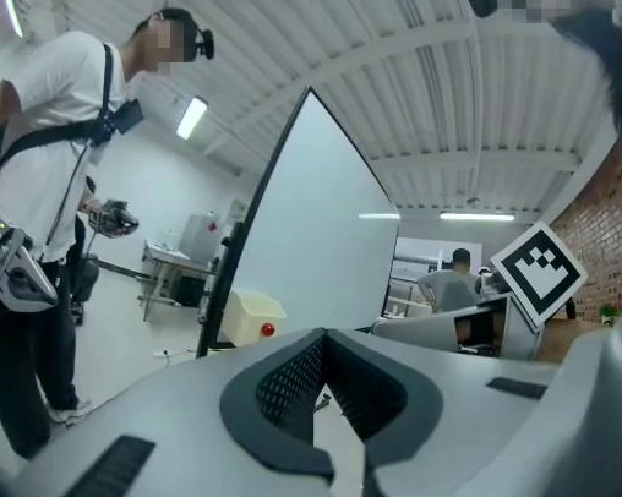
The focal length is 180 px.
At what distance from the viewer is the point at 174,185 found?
3.208 m

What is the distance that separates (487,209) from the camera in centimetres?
261.6

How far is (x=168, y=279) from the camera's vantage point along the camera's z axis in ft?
8.800

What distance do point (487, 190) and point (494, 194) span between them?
162 mm

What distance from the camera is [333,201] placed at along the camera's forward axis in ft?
2.415

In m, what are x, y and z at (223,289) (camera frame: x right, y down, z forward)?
(-0.219, 0.104, 0.442)

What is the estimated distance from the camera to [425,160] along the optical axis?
210.4 cm

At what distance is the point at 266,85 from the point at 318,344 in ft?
8.658

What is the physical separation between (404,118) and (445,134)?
1.791 feet

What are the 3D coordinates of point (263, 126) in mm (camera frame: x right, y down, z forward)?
(-767, -1877, 2514)

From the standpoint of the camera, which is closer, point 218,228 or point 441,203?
point 441,203

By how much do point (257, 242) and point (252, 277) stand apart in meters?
0.096

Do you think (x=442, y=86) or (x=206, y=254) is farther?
(x=206, y=254)

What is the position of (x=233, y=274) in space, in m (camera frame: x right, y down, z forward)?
(-0.199, 0.068, 0.459)

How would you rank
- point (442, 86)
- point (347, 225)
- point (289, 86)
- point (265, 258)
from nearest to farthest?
point (265, 258), point (347, 225), point (442, 86), point (289, 86)

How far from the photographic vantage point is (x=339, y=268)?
82.1 cm

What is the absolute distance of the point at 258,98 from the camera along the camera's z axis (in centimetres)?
197.0

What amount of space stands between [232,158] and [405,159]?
11.431ft

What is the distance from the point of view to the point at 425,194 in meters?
2.984

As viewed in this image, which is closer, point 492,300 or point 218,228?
point 492,300

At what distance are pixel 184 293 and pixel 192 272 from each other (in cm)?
36.8

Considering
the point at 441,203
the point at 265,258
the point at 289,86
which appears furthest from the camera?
the point at 441,203

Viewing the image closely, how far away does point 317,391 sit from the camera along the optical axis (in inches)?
3.75
